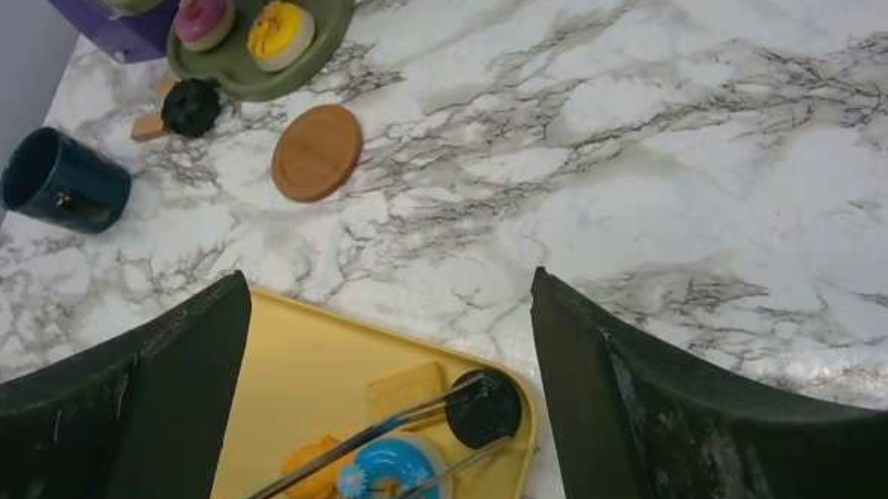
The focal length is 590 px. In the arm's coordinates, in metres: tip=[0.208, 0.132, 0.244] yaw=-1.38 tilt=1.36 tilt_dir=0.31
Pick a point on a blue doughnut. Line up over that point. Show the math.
Blue doughnut: pixel (400, 460)
Where the gripper would land: (591, 405)
Gap right in the image: about -0.106 m
Gap up in the image: about -0.027 m
Image right, in the arm's axes = (cos(yaw), sin(yaw)) = (cos(-1.38), sin(-1.38)) = (0.190, -0.982)
Image up, in the arm's axes = (-sin(yaw), cos(yaw)) = (0.982, 0.190)
Move = gap right * image right + gap up * image up = -0.106 * (0.190, -0.982) + (-0.027) * (0.982, 0.190) = (-0.047, 0.099) m
Target = tip + move = (0.208, 0.132) + (-0.047, 0.099) = (0.161, 0.231) m
Distance to move = sqrt((-0.047)^2 + 0.099^2) = 0.110 m
Lined up before the move (within 0.02 m)? 0.110 >= 0.02, so no
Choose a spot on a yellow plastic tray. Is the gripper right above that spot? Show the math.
Yellow plastic tray: pixel (310, 360)
Where the gripper would land: (591, 405)
Gap right in the image: about -0.195 m
Gap up in the image: about 0.045 m
Image right, in the arm's axes = (cos(yaw), sin(yaw)) = (cos(-1.38), sin(-1.38)) = (0.190, -0.982)
Image up, in the arm's axes = (-sin(yaw), cos(yaw)) = (0.982, 0.190)
Move = gap right * image right + gap up * image up = -0.195 * (0.190, -0.982) + 0.045 * (0.982, 0.190) = (0.007, 0.200) m
Target = tip + move = (0.208, 0.132) + (0.007, 0.200) = (0.215, 0.332) m
Distance to move = sqrt(0.007^2 + 0.200^2) = 0.200 m
Lined up (within 0.02 m)? 0.200 >= 0.02, so no
